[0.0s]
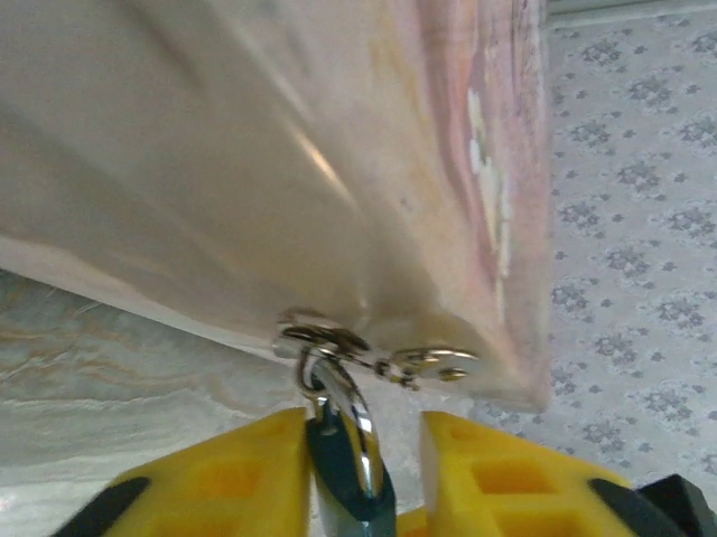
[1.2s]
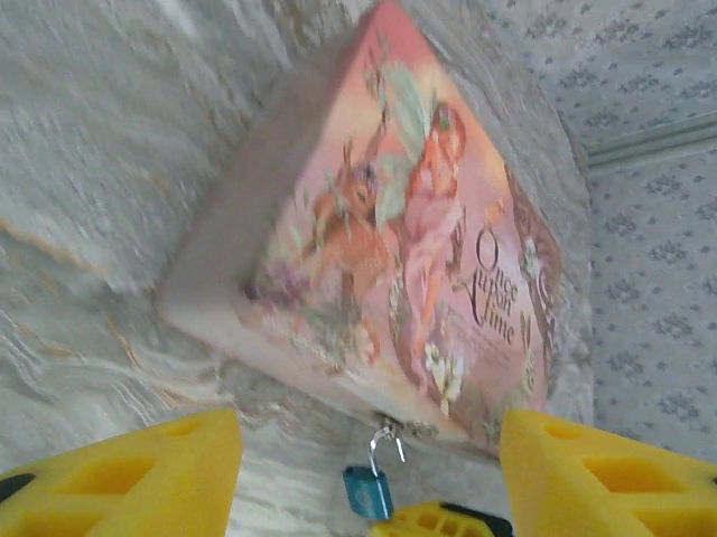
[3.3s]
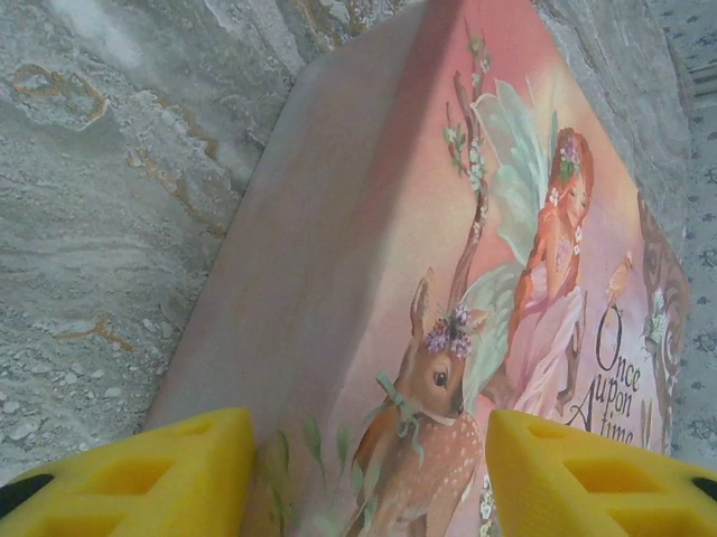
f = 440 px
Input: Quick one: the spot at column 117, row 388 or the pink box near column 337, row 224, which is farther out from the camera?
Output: The spot at column 117, row 388 is more distant.
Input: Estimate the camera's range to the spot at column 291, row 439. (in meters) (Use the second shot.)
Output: About 0.249 meters from the camera.
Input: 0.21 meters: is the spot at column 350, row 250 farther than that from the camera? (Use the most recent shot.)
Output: No
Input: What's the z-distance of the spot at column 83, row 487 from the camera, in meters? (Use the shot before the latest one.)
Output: Maybe 0.065 meters.
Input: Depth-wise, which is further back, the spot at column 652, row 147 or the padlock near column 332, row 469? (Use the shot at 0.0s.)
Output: I think the spot at column 652, row 147.
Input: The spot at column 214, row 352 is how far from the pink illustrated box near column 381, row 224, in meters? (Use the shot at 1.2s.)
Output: Somewhere around 0.107 meters.
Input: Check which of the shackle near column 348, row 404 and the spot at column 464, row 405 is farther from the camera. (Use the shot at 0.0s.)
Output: The farther one is the spot at column 464, row 405.
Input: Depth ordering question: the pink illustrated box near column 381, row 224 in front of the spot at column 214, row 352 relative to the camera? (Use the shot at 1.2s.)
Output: Yes
